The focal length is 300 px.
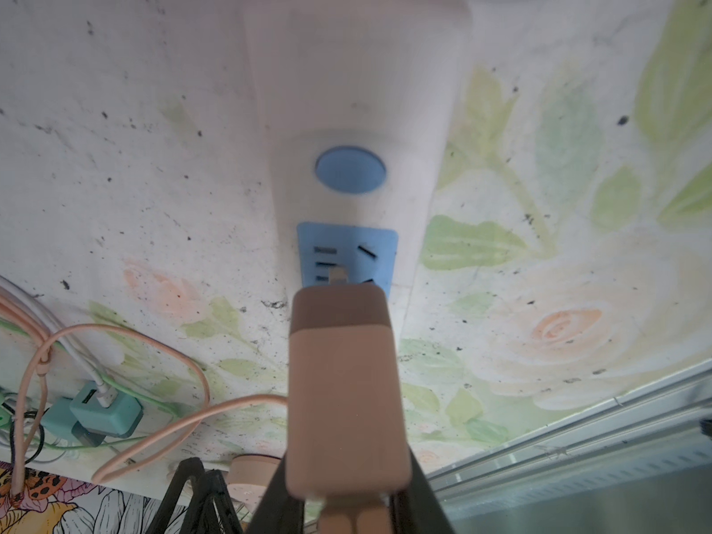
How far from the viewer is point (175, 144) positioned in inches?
4.63

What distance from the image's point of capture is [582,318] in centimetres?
15.3

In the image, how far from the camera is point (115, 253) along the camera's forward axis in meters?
0.157

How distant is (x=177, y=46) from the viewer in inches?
3.85

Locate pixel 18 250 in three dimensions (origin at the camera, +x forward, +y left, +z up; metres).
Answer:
(0.163, 0.189, 0.009)

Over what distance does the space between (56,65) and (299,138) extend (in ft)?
0.318

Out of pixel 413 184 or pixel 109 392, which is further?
pixel 109 392

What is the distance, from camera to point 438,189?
119mm

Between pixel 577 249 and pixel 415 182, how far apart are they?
0.291ft

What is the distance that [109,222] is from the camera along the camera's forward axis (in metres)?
0.144

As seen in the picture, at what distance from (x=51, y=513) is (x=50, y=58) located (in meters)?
0.822

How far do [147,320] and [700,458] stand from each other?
16.34 inches

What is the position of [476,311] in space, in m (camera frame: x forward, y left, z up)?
(0.157, -0.063, -0.022)

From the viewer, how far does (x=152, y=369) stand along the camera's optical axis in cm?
23.2

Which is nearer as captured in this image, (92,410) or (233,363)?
(233,363)

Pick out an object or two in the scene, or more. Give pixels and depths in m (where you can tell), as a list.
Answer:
- blue socket (380, 240): 0.100 m
- tan plug (346, 393)

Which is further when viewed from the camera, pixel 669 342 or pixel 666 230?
pixel 669 342

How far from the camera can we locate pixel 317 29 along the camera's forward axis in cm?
6.8
